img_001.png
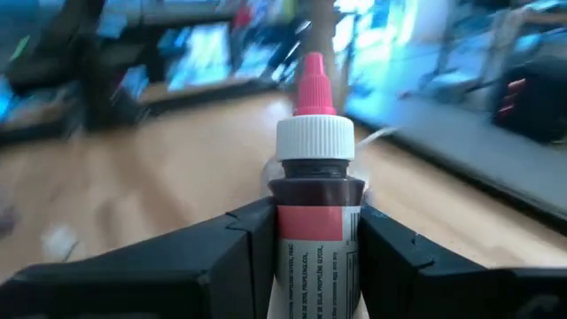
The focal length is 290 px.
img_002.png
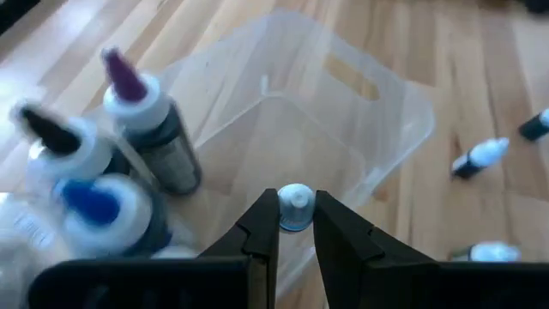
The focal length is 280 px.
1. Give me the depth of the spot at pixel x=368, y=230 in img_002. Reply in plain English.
The camera is separated from the spot at pixel x=368, y=230 in img_002 by 7.3 centimetres.
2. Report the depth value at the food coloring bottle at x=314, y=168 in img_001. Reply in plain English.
Looking through the camera, the food coloring bottle at x=314, y=168 in img_001 is about 8.7 centimetres away.
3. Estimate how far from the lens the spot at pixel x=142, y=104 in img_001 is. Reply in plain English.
The spot at pixel x=142, y=104 in img_001 appears at a camera distance of 56.3 centimetres.
